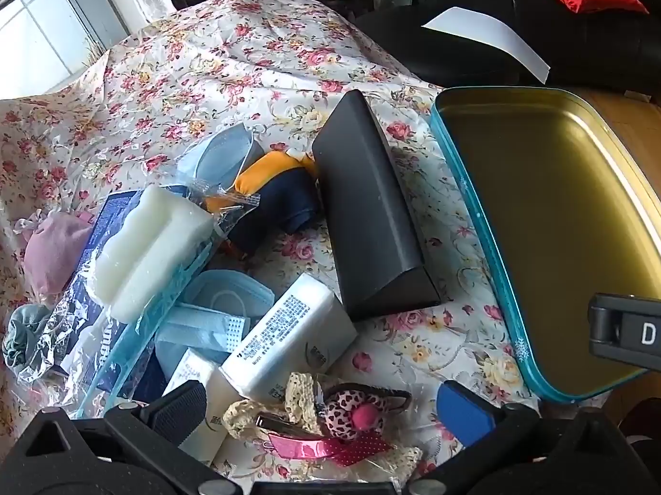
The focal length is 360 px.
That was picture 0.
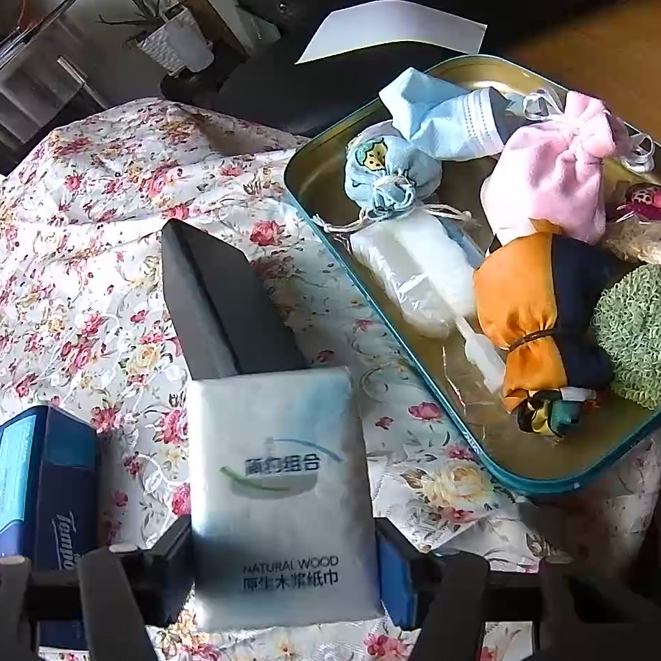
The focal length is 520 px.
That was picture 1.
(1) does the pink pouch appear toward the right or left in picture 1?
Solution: Right.
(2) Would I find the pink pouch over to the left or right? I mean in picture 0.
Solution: Left.
